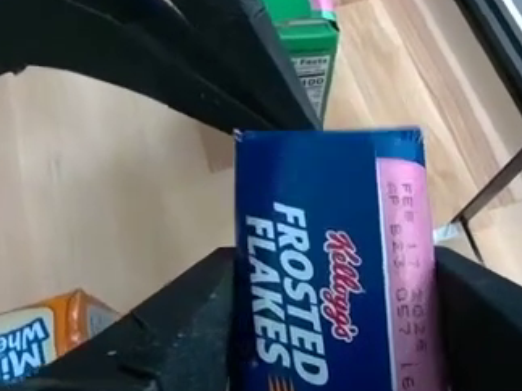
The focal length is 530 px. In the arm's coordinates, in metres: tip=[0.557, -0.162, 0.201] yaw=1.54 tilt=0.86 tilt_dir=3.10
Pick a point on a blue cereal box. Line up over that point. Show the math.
Blue cereal box: at (336, 309)
Spot straight below the gripper: (344, 275)
Gap right in the picture ≈ -0.003 m
Gap up in the picture ≈ -0.011 m
Picture right, in the arm's axes = (cos(yaw), sin(yaw)) = (cos(1.54), sin(1.54)) = (0.031, 1.000)
Picture up, in the arm's axes = (-sin(yaw), cos(yaw)) = (-1.000, 0.031)
Move = gap right × picture right + gap up × picture up = -0.003 × (0.031, 1.000) + (-0.011) × (-1.000, 0.031) = (0.011, -0.003) m
New position = tip + move = (0.557, -0.162) + (0.011, -0.003) = (0.568, -0.165) m
Length of the move = √(0.011² + (-0.003)²) = 0.011 m
Lined up already (within 0.02 m)? 0.011 < 0.02, so yes
